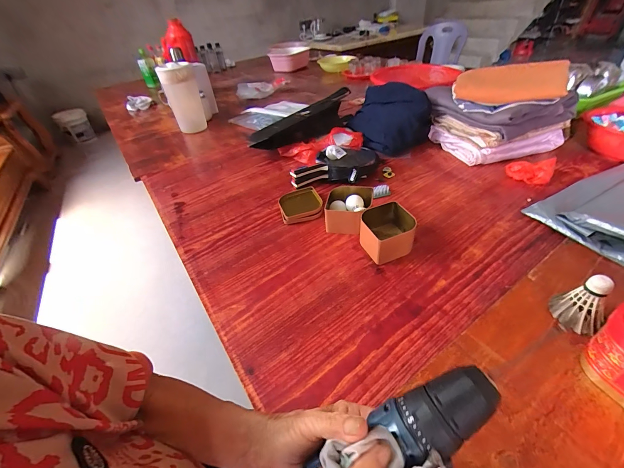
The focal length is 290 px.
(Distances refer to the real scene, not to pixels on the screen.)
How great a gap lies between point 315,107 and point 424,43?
1.897 metres

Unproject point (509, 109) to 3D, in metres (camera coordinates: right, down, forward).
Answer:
(0.494, -0.311, 0.723)

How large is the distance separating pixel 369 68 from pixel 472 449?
1859mm

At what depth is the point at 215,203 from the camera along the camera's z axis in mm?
770

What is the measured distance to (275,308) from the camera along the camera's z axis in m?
0.504

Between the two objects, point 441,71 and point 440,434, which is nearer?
point 440,434

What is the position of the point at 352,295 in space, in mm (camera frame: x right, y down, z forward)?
(71, 108, 511)

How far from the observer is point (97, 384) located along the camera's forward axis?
260 mm

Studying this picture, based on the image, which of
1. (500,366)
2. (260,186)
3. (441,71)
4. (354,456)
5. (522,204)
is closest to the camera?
(354,456)

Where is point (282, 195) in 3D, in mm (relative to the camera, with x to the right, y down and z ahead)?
(-78, -100, 757)

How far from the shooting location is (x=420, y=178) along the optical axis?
779 millimetres

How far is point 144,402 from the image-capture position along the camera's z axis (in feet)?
0.982

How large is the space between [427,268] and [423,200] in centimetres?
22.4

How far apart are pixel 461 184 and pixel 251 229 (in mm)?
544

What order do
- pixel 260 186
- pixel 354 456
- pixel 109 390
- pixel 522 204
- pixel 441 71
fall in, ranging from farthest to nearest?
pixel 441 71 > pixel 260 186 > pixel 522 204 > pixel 109 390 > pixel 354 456

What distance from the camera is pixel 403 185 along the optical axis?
0.764 meters

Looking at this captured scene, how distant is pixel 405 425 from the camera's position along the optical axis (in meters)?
0.211

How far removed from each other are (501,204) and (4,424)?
2.659 ft

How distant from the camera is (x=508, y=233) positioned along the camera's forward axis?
0.596 m

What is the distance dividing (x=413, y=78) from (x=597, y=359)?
4.556ft

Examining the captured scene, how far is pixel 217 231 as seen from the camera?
0.681m

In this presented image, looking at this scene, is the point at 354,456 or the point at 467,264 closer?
the point at 354,456

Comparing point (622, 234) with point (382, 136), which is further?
point (382, 136)
